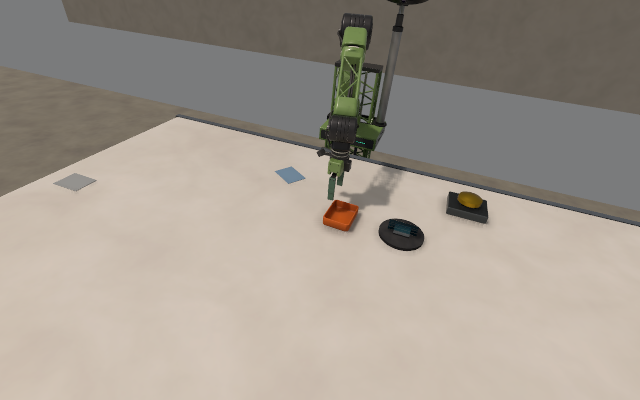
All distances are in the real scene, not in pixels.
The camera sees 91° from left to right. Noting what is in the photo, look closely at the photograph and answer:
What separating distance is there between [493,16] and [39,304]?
7.18 metres

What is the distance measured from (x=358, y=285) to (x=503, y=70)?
6.75 metres

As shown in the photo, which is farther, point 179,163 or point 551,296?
point 179,163

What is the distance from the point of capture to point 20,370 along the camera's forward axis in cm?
67.9

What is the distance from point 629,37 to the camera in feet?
17.14

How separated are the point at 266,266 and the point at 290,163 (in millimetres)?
650

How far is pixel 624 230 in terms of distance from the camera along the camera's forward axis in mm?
1252

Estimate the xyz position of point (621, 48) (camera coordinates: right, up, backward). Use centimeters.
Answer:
(507.2, 254.9, -532.9)

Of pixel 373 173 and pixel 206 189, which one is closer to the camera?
pixel 206 189

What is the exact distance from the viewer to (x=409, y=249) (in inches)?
41.84

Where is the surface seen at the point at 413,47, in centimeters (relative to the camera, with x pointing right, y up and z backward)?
(189.5, 309.0, -641.9)

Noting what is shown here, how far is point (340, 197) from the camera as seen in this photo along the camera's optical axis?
1.30m

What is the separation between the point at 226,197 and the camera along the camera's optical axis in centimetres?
124.0

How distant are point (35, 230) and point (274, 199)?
779 mm

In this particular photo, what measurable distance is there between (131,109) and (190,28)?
16.154 feet

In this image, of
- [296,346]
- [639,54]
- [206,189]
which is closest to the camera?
[296,346]

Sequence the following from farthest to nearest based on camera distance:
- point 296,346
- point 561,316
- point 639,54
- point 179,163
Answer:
1. point 639,54
2. point 179,163
3. point 561,316
4. point 296,346

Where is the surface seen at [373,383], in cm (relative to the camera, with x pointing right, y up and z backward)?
(12.0, -41.1, -70.9)

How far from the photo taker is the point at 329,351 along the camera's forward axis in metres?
0.76

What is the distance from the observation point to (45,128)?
11.745 feet

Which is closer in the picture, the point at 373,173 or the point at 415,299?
the point at 415,299

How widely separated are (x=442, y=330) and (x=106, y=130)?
4.12m

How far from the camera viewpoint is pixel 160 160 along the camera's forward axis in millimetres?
1434
